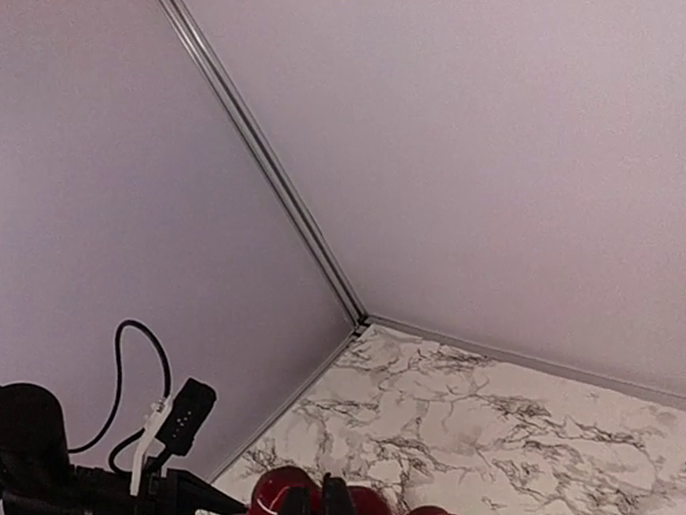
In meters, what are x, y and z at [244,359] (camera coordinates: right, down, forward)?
(-0.185, 0.192, 0.842)

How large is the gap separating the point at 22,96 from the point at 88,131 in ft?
0.422

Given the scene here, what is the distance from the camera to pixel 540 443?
0.539 metres

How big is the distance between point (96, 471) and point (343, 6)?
1.805 ft

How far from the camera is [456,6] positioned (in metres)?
0.414

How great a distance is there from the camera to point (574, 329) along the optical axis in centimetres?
57.6

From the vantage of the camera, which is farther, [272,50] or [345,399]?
[345,399]

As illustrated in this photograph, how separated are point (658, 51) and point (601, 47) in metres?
0.054

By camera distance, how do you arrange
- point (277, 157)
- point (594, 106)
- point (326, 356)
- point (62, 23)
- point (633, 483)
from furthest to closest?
point (326, 356) → point (277, 157) → point (62, 23) → point (633, 483) → point (594, 106)

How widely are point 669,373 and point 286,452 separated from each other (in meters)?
0.604

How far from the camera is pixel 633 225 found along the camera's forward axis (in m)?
0.425

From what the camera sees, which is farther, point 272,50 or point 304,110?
point 304,110

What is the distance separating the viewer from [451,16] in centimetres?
42.7

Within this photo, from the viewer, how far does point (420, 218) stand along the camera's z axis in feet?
2.218

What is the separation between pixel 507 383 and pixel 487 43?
1.552 ft

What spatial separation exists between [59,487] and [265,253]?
642mm

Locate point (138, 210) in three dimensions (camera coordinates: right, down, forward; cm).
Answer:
(-33.6, -7.9, 70.7)

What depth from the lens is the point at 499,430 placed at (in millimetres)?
590

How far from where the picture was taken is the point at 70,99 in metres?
0.617

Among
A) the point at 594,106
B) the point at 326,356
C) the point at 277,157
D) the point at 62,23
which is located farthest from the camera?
the point at 326,356

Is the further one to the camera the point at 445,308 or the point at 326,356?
the point at 326,356

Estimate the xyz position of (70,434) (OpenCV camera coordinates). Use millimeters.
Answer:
(-452, 296, 638)

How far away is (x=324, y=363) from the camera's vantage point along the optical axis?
3.040ft
